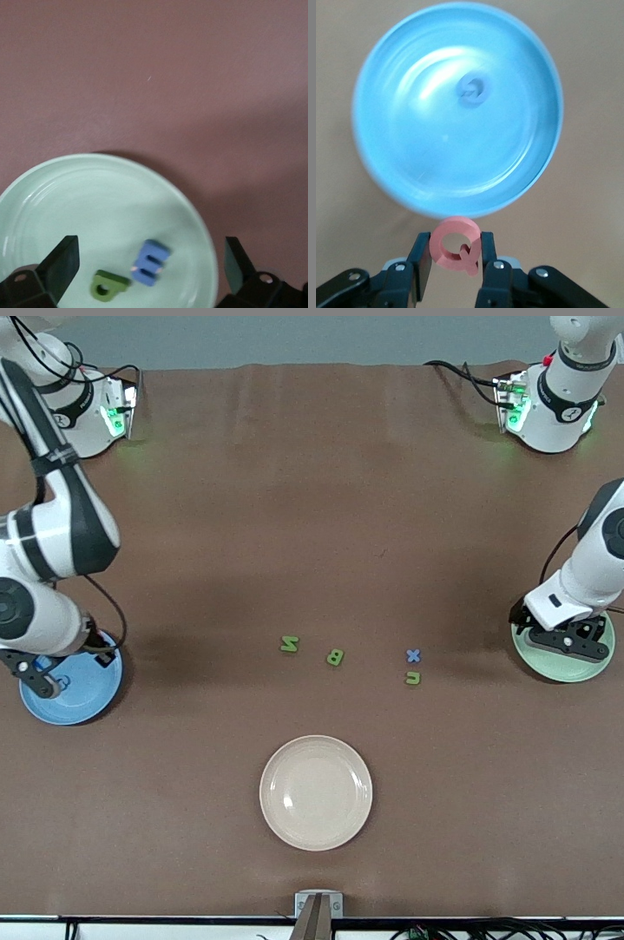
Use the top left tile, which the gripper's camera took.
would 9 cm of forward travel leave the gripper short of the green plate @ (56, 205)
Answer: no
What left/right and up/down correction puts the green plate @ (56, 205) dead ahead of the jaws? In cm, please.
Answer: left by 8.9 cm; up by 1.3 cm
